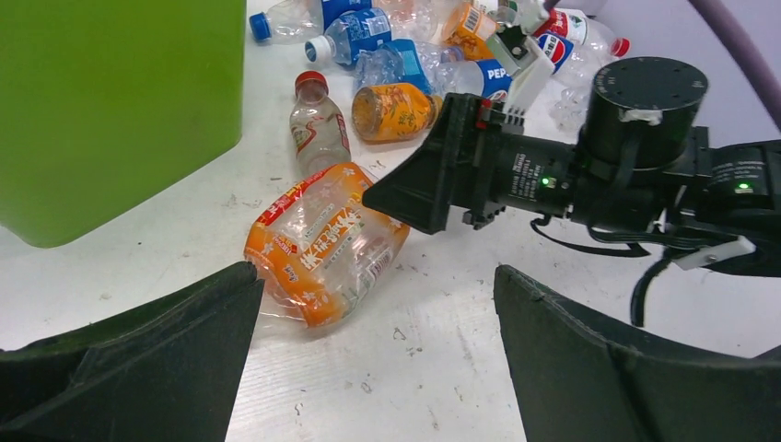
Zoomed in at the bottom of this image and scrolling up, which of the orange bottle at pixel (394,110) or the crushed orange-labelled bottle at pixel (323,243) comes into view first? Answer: the crushed orange-labelled bottle
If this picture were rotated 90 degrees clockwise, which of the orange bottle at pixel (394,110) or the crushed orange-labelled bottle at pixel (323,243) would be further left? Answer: the crushed orange-labelled bottle
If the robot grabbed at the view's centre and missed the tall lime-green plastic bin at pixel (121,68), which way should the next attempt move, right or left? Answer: left
